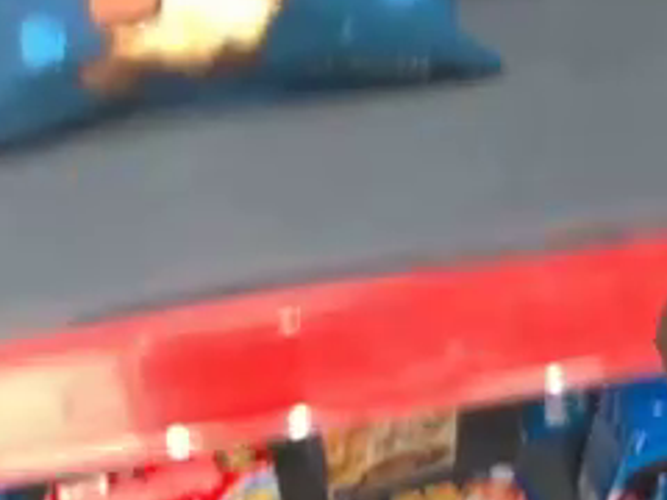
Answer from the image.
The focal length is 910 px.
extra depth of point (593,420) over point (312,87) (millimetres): 380
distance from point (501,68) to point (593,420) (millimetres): 439
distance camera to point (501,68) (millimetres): 335
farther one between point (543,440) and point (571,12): point (543,440)
